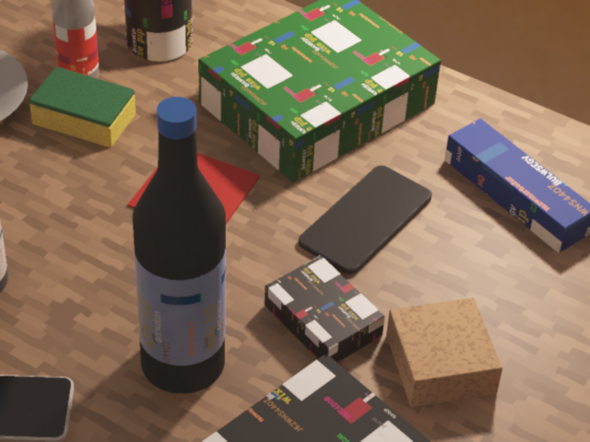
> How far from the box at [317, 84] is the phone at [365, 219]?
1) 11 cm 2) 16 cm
2
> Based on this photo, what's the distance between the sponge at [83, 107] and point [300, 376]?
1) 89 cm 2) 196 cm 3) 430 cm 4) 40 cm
4
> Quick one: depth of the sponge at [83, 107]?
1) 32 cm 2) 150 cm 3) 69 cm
2
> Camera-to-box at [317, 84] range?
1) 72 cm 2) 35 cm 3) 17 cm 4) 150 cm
4
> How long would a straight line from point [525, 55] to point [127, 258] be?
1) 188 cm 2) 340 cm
1
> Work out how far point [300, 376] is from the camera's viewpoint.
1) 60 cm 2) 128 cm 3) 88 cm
2
